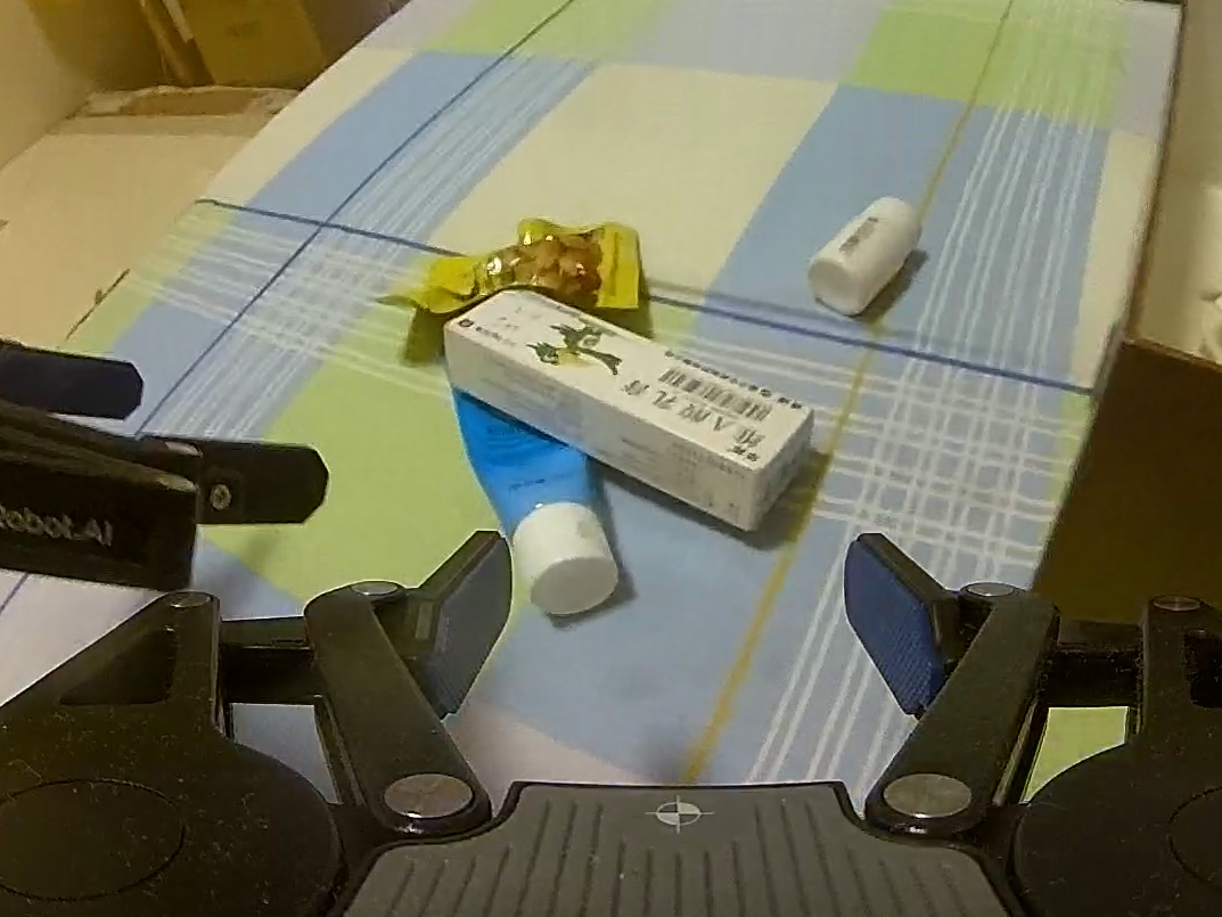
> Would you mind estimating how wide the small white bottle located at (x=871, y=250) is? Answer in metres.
0.027 m
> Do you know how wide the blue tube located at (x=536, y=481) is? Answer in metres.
0.033 m
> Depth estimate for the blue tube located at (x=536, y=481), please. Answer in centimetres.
26.9 cm
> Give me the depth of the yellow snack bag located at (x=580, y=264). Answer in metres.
0.341 m
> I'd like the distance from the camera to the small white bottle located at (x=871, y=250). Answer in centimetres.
31.5 cm
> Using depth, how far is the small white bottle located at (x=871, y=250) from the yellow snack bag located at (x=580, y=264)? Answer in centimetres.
11.5 cm
